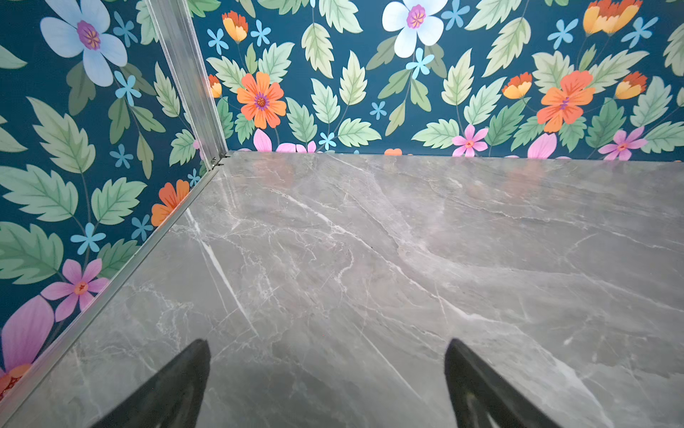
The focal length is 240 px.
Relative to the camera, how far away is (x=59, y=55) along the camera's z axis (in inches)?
9.14

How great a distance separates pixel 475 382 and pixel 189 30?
49.4cm

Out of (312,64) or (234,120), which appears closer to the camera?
(312,64)

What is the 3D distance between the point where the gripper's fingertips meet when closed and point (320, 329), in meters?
0.109

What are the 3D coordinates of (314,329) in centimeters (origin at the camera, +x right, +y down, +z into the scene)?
(-1.4, 8.8, 19.7)

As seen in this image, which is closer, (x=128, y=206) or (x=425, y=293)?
(x=425, y=293)

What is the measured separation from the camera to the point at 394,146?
440mm

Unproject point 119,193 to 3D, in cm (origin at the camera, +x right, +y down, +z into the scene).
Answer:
(-26.3, -2.5, 29.7)

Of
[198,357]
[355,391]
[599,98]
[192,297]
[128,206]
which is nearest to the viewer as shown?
[198,357]

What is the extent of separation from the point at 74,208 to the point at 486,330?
16.24 inches

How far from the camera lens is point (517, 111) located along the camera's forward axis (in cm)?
39.0

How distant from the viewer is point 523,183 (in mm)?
348

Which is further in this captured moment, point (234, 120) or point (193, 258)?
point (234, 120)

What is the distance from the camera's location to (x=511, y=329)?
0.191m

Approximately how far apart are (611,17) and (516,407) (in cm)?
50.0

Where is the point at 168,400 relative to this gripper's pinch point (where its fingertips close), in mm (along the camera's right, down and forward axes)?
(-45, -2, -27)

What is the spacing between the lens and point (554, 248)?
0.254m

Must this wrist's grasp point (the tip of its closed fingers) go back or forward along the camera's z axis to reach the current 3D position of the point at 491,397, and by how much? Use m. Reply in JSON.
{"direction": "back", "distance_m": 0.023}

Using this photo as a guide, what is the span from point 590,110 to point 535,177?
14.3cm

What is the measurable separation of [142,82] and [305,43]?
9.04 inches

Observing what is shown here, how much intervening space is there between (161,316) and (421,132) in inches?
17.10

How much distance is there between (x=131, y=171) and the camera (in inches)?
12.18

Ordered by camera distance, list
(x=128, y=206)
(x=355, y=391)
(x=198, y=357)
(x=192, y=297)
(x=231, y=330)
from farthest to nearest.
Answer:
(x=128, y=206) → (x=192, y=297) → (x=231, y=330) → (x=355, y=391) → (x=198, y=357)

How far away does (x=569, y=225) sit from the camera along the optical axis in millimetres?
279

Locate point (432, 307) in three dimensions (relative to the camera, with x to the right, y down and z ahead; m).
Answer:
(0.088, 0.075, 0.208)

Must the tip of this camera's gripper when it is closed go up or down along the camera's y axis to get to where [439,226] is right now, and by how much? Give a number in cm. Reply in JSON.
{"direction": "up", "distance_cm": 3.7}

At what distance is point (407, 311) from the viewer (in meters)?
0.205
